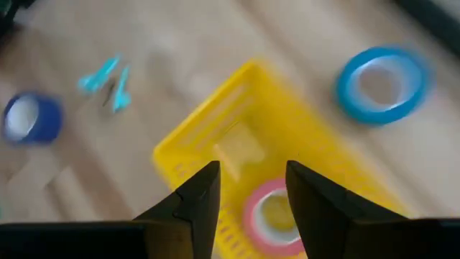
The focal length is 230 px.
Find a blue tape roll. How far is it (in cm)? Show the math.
Location: (389, 57)
Endpoints: (382, 47), (382, 124)
Span in the image = 124 - 47 = 77 px
Actual span ≈ 6.3 cm
Distance = focal length * actual span / span in the image = 230 * 6.3 / 77 = 18.8 cm
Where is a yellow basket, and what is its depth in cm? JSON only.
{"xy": [253, 129], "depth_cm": 22.6}
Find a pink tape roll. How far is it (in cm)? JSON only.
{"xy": [282, 244], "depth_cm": 18.6}
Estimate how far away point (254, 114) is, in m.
0.23
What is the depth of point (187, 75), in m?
0.25
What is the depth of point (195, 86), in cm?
24.7
